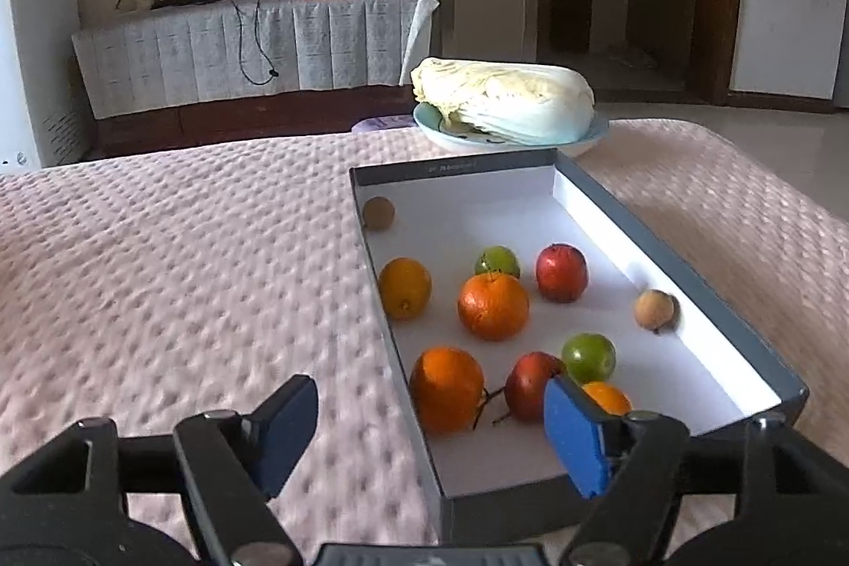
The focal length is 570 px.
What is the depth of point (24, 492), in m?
0.067
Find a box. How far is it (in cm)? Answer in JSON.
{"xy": [435, 196], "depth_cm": 44.6}
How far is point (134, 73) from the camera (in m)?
1.644
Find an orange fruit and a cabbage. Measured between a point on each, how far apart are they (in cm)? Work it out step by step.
Orange fruit: at (495, 307), depth ~ 30.0 cm
Cabbage: at (520, 104), depth ~ 53.1 cm
Offset across the image ~ 17.9 cm
Depth offset = 53.1 - 30.0 = 23.1 cm
Total distance = sqrt(offset across the image**2 + depth offset**2) = sqrt(17.9**2 + 23.1**2) = 29.2 cm
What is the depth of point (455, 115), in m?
0.590
